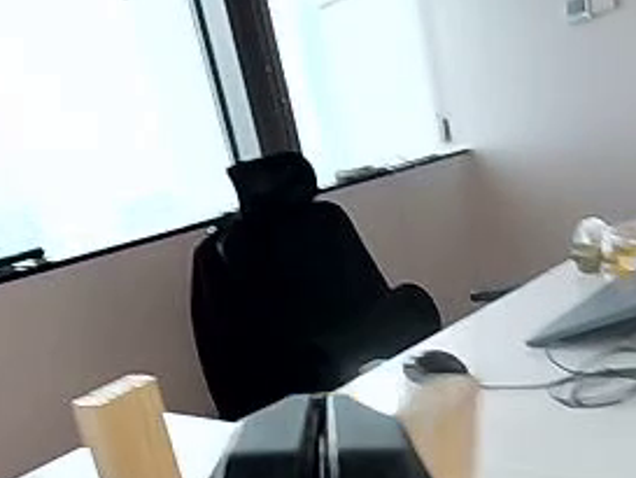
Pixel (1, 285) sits 154 centimetres from the camera.
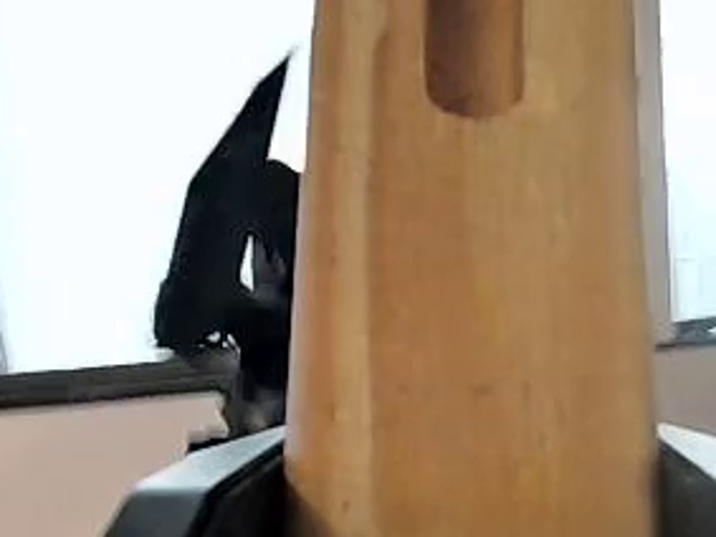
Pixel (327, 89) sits 10 centimetres from the camera.
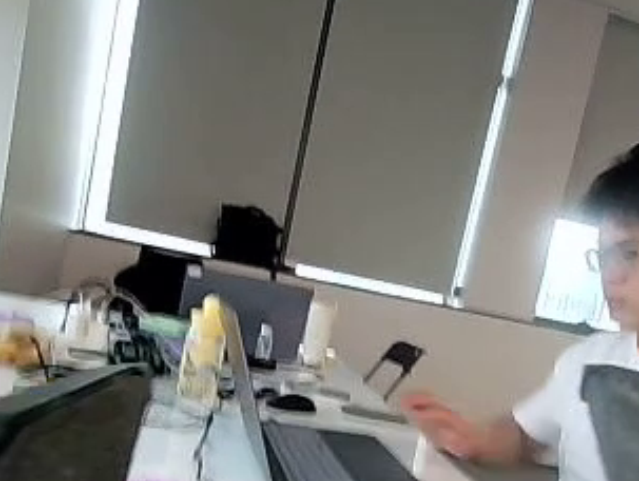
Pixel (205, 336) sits 120 centimetres from the camera.
